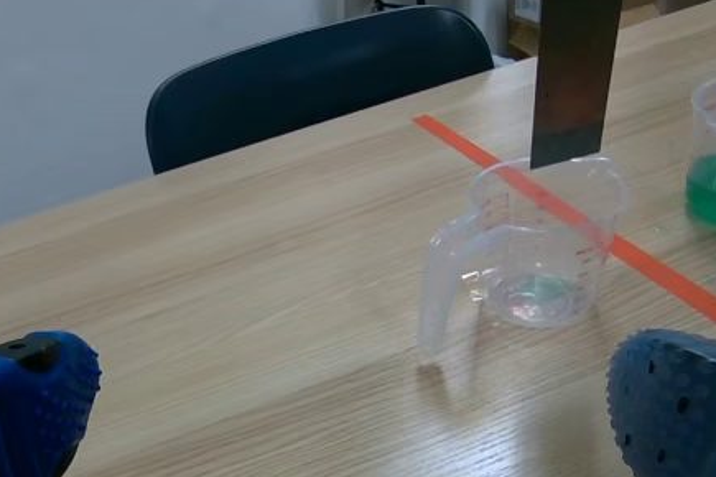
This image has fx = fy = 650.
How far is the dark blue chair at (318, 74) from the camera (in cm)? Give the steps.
True size ≈ 42.2 cm
Opposite edges: (145, 129), (474, 25)
Apparent size = sqrt((474 - 145)^2 + (129 - 25)^2) = 345 px
Depth = focal length * true size / apparent size = 650 * 42.2 / 345 = 79.5 cm
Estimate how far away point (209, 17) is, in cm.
140.7
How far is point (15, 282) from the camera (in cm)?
59.0
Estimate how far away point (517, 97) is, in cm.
70.7
